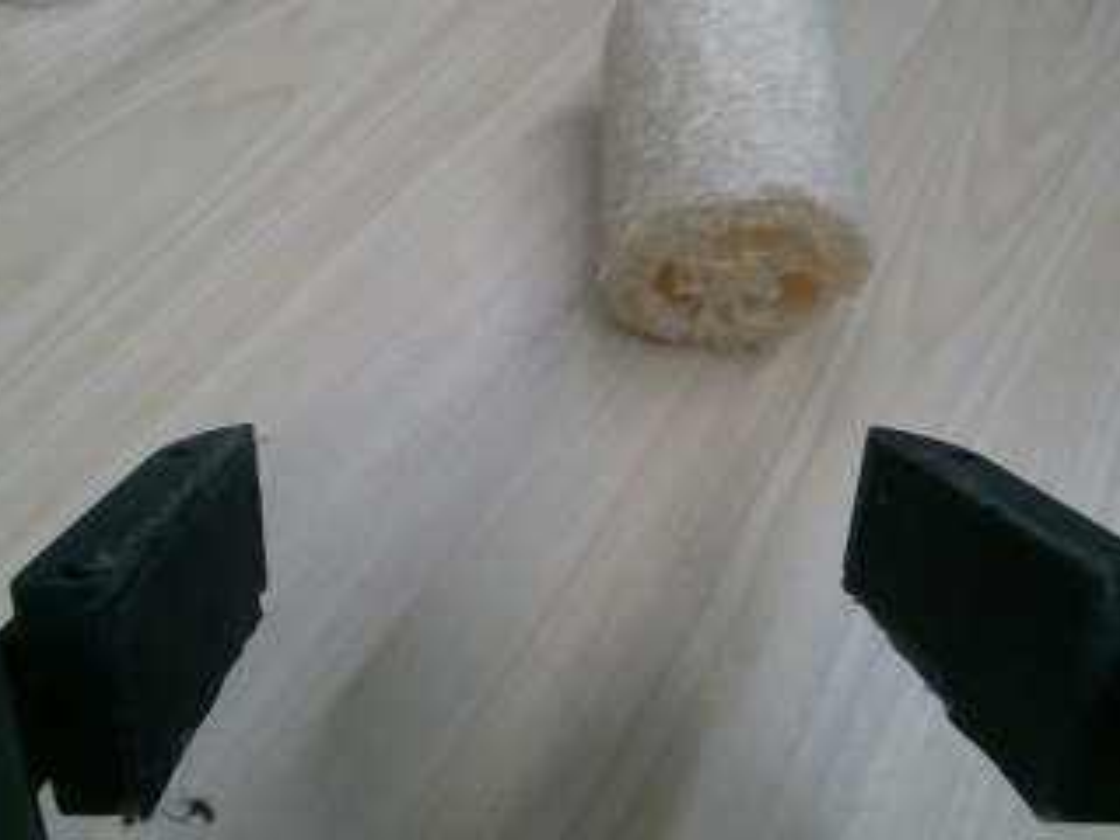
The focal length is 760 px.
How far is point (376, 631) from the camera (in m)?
0.128
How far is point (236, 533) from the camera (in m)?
0.086
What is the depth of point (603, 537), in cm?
13.8
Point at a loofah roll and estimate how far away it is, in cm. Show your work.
Position in the image: (733, 173)
Edge pixels: (603, 176), (859, 176)
Size in the image = 859 - 603 = 256 px
Actual size ≈ 4.5 cm
Distance from the camera = focal length × actual size / size in the image = 760 × 4.5 / 256 = 13.4 cm
